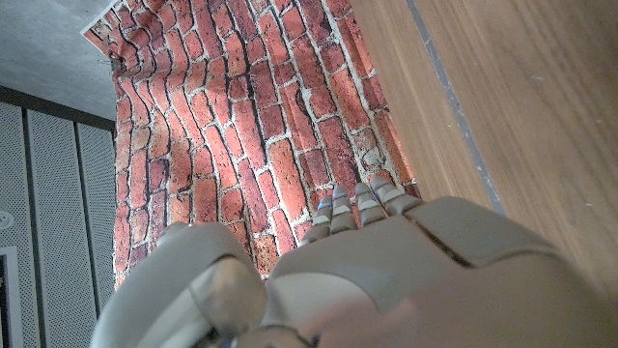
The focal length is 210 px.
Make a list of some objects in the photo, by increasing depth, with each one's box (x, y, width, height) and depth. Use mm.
1. brown wooden panel: [351, 0, 140, 207], 341 mm
2. red brick-print cloth: [85, 0, 331, 283], 576 mm

